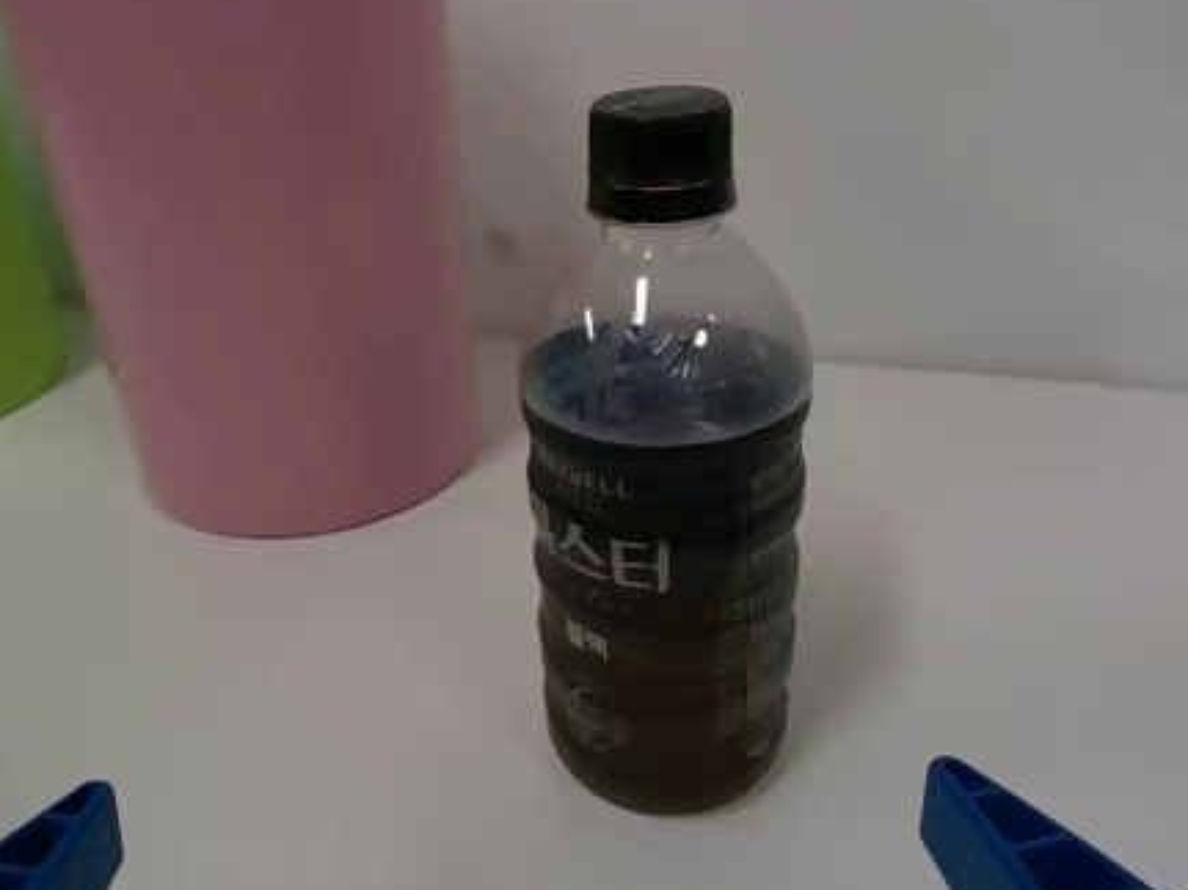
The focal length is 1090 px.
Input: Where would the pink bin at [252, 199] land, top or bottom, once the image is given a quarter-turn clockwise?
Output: top
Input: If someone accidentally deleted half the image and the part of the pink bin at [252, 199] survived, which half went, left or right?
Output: right
